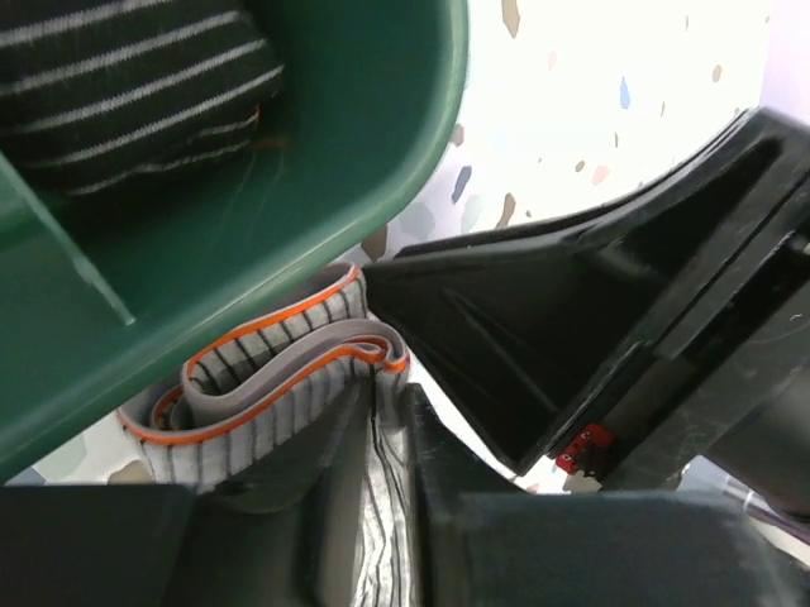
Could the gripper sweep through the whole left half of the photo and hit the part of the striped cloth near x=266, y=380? yes
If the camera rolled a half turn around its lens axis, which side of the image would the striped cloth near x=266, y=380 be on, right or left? right
